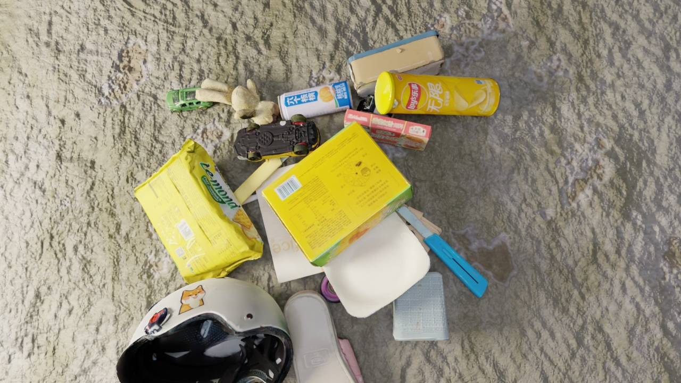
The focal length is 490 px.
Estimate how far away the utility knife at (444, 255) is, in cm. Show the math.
Opposite edges: (400, 206), (484, 292)
True size parallel to the image plane ≈ 21.4 cm
Size in pixels = √((484 - 400)² + (292 - 206)²) = 120 px
Distance from the camera = focal length · true size / size in pixels = 490 · 21.4 / 120 = 87.4 cm
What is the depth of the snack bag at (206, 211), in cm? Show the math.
Opposite edges: (186, 140), (255, 260)
True size parallel to the image plane ≈ 24.7 cm
Size in pixels = √((255 - 186)² + (260 - 140)²) = 138 px
Distance from the camera = focal length · true size / size in pixels = 490 · 24.7 / 138 = 87.7 cm
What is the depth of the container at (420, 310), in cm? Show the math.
Opposite edges: (429, 272), (429, 340)
True size parallel to the image plane ≈ 11.9 cm
Size in pixels = 340 - 272 = 68 px
Distance from the camera = focal length · true size / size in pixels = 490 · 11.9 / 68 = 85.8 cm
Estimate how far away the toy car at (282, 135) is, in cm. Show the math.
Opposite edges: (234, 143), (319, 132)
True size parallel to the image plane ≈ 15.3 cm
Size in pixels = √((319 - 234)² + (143 - 132)²) = 86 px
Distance from the camera = focal length · true size / size in pixels = 490 · 15.3 / 86 = 87.2 cm
